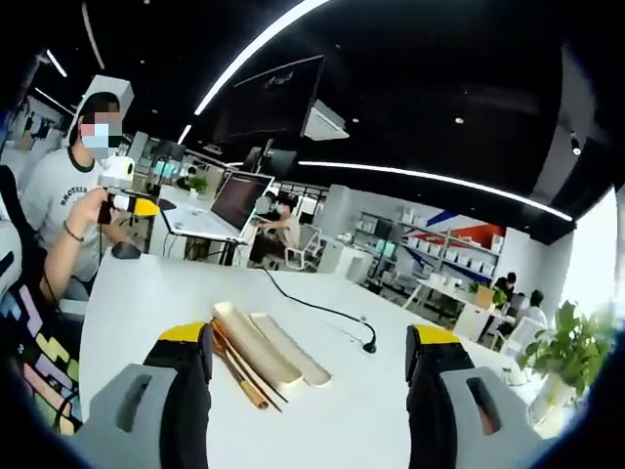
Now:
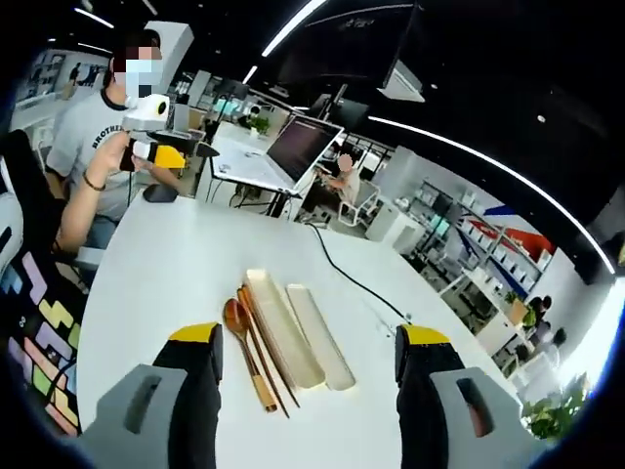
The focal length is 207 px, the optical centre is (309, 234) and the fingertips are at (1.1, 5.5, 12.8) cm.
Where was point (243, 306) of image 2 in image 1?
[218, 332]
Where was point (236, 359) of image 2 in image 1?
[221, 371]
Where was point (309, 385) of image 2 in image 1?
[289, 381]
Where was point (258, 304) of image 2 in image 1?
[231, 329]
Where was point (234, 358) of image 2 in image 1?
[219, 370]
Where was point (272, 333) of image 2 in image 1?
[247, 349]
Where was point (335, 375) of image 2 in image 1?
[311, 375]
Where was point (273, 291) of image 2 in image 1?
[241, 319]
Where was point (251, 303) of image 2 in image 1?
[224, 330]
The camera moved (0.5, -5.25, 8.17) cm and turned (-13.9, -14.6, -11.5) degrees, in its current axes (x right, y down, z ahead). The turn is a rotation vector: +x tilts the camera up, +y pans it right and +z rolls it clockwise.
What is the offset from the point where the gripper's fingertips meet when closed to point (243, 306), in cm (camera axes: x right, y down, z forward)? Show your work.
Match in image 1: (218, 332)
Lens distortion: too large to triangulate
Depth ≈ 30.8 cm
Right of the camera ≈ -10.6 cm
Down from the camera ≈ 11.6 cm
Offset = (right, down, depth) − fingertips = (-10.6, 11.6, 30.8) − (1.1, 5.5, 12.8) = (-11.7, 6.1, 18.0) cm
If I closed now, would that point be between the fingertips? no
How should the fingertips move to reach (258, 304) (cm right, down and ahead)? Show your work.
Match in image 1: (231, 329)
Lens distortion: too large to triangulate
Depth ≈ 32.3 cm
Right of the camera ≈ -8.5 cm
Down from the camera ≈ 11.7 cm
Offset = (right, down, depth) − fingertips = (-8.5, 11.7, 32.3) − (1.1, 5.5, 12.8) = (-9.6, 6.2, 19.5) cm
If I closed now, would that point be between the fingertips? no
